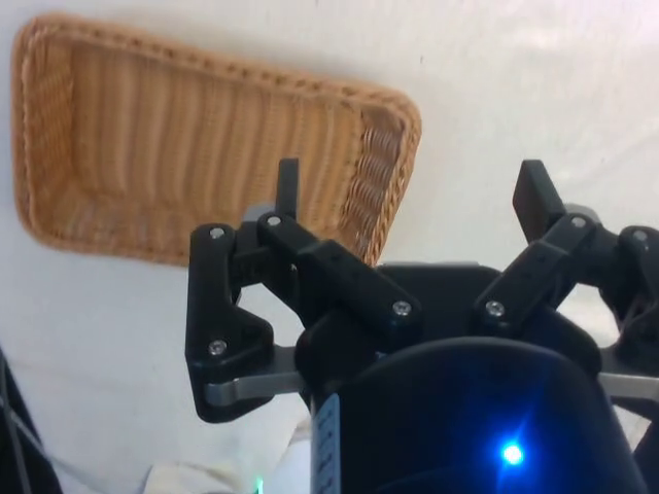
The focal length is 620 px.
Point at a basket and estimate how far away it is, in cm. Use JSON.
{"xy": [197, 154], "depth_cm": 53.6}
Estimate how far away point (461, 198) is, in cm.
59.9
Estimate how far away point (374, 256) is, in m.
0.559
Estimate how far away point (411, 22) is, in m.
0.486
